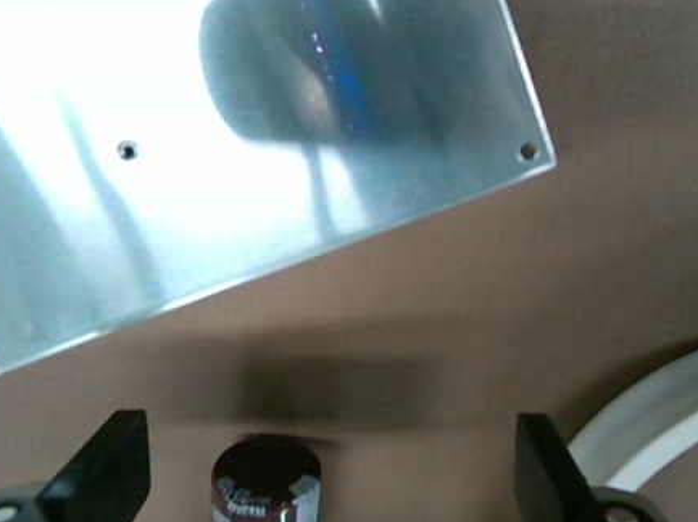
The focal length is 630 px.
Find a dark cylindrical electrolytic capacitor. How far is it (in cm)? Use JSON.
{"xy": [266, 474], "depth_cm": 16.7}
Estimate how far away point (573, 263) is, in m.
0.169
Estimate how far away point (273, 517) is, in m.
0.159
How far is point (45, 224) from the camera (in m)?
0.128
